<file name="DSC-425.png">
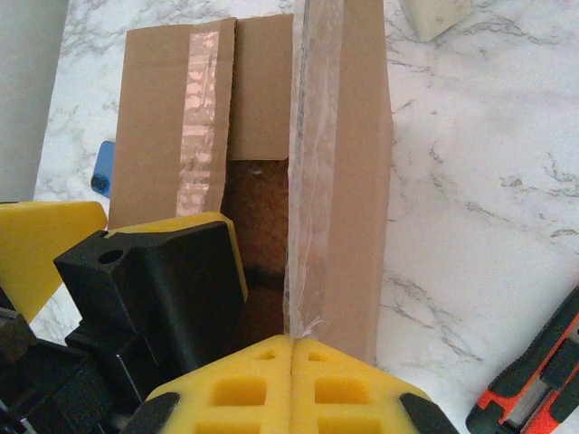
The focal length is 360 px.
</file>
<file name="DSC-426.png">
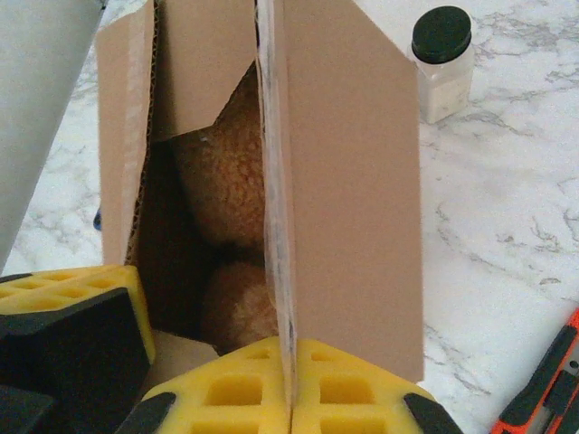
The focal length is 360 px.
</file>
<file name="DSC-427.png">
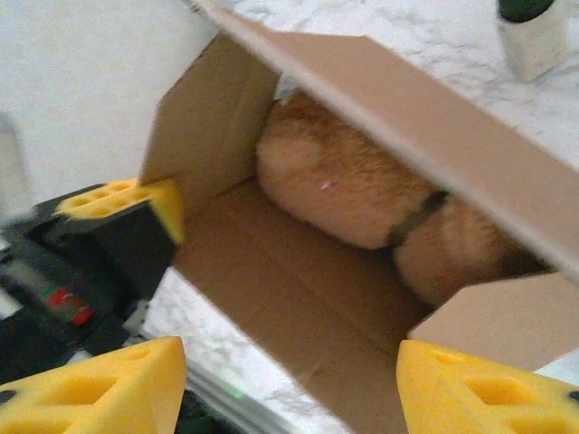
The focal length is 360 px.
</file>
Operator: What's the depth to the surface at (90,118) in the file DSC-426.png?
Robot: Roughly 55.7 centimeters from the viewpoint.
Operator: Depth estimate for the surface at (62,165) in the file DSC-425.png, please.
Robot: Approximately 53.9 centimeters.
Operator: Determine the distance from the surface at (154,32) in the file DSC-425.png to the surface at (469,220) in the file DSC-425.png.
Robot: It comes to 24.5 centimeters.
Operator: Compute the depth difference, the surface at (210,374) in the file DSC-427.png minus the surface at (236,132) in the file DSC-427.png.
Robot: Something like 31.2 centimeters.
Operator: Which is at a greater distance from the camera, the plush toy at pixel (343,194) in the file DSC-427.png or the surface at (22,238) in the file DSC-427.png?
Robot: The plush toy at pixel (343,194) in the file DSC-427.png, I'd say.
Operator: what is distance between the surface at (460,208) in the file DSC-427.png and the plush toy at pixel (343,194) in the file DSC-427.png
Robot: About 7.3 centimeters, straight-line.
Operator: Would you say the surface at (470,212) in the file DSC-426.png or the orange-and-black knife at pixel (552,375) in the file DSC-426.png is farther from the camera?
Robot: I think the surface at (470,212) in the file DSC-426.png.
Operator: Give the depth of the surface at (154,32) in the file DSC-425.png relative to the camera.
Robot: 18.7 centimeters from the camera.
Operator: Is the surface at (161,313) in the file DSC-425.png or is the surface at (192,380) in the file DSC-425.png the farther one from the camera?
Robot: The surface at (161,313) in the file DSC-425.png.
